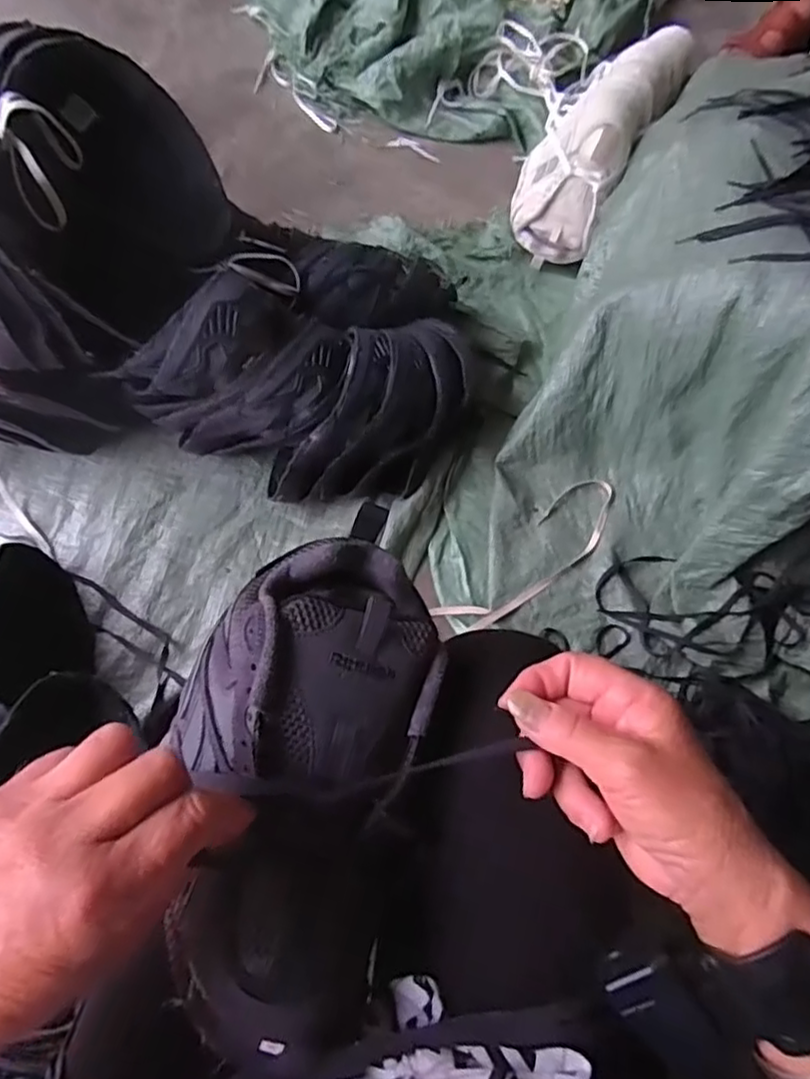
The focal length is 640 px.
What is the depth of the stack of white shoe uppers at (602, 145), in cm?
94.3
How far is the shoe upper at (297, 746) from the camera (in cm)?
31.8
